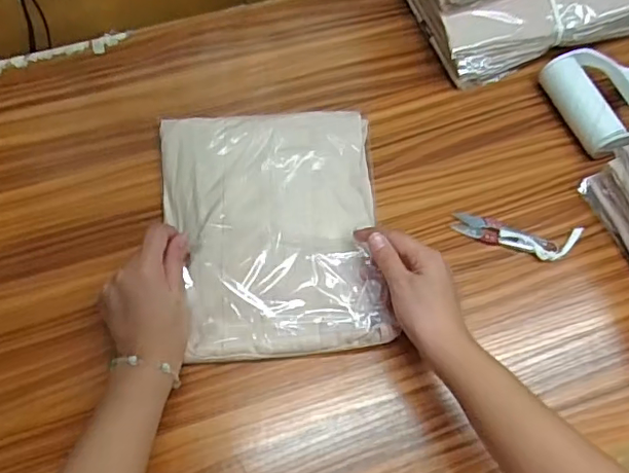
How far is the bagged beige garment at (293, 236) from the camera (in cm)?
55.1
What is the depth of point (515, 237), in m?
0.569
